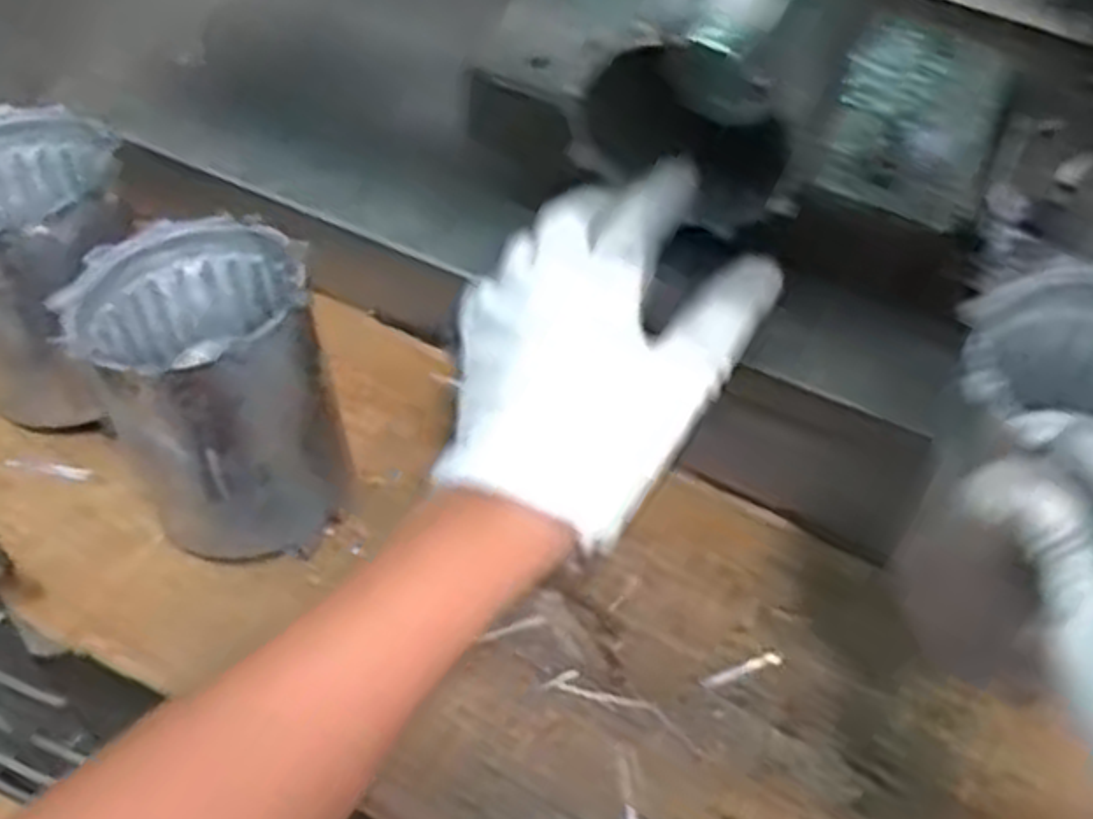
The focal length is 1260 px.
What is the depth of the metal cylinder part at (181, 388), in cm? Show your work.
Endpoints: (163, 221), (241, 562)
Actual size ≈ 14.8 cm
Size in pixels = √((241 − 163)² + (562 − 221)²) = 350 px
Distance from the camera = focal length × actual size / size in pixels = 1260 × 14.8 / 350 = 53.3 cm
